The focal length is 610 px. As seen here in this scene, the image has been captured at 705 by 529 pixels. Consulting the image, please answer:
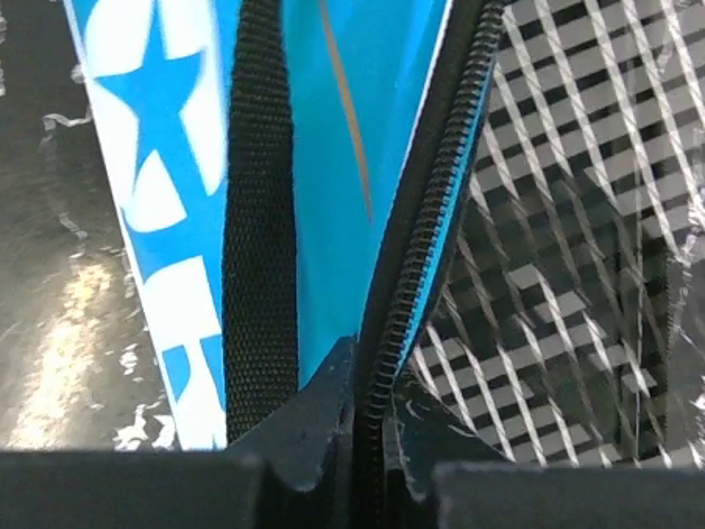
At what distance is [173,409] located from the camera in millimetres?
283

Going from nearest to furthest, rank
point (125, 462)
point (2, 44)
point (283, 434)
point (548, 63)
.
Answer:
point (125, 462), point (283, 434), point (2, 44), point (548, 63)

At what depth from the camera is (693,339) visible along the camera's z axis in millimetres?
354

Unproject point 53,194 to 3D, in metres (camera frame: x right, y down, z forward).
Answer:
(-0.132, -0.031, 0.274)

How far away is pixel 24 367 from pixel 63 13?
0.516 feet

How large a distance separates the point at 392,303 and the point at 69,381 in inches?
8.52

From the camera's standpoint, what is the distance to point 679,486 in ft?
0.112

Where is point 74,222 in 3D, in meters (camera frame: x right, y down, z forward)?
(-0.124, -0.019, 0.275)

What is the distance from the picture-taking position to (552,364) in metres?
0.332

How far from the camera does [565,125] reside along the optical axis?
33.2 centimetres

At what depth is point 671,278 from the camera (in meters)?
0.349

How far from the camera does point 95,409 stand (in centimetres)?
27.8

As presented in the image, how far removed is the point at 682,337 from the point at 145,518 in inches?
15.00

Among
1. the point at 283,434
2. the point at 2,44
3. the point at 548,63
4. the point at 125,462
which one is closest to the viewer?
the point at 125,462

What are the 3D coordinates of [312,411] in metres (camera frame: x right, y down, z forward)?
(-0.006, 0.023, 0.096)

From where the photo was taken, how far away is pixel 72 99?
0.275 meters

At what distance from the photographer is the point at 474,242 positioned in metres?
0.321

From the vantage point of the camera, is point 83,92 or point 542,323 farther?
point 542,323

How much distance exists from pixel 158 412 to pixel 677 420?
29.3 cm

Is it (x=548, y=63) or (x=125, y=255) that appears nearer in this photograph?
(x=125, y=255)

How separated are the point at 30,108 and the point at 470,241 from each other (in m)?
0.216

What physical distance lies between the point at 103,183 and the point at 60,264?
0.041 meters
